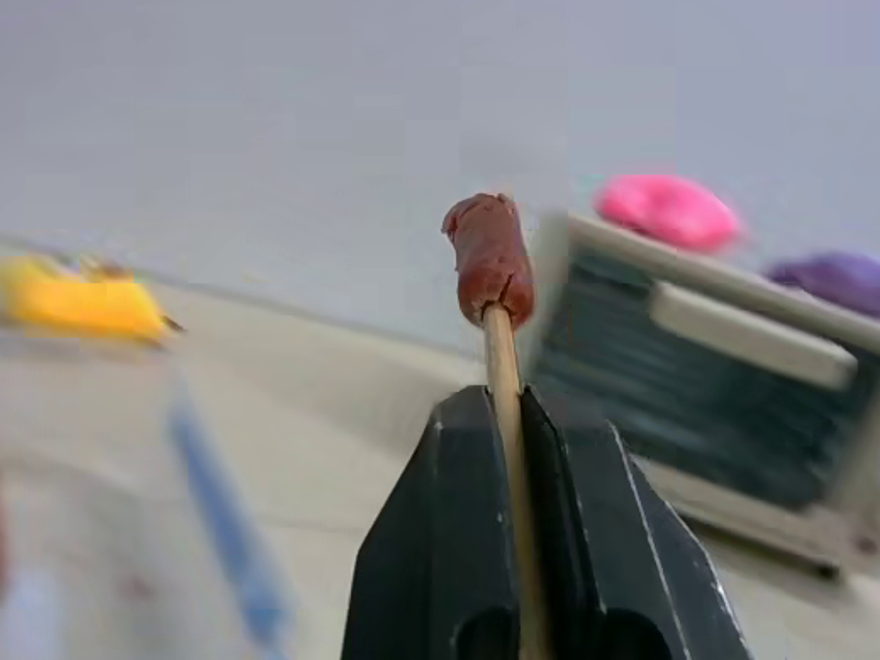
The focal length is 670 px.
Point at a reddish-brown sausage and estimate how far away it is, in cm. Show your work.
Position in the image: (492, 260)
Opposite edges: (456, 270), (526, 255)
Apparent size = sqrt((526 - 456)^2 + (270 - 255)^2) = 72 px
True size ≈ 1.4 cm
Depth = focal length * true size / apparent size = 670 * 1.4 / 72 = 13.0 cm
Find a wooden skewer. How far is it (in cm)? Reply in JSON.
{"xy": [506, 382], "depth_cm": 9.8}
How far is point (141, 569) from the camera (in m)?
0.238
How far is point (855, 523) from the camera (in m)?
0.459
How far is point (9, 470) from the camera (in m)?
0.264
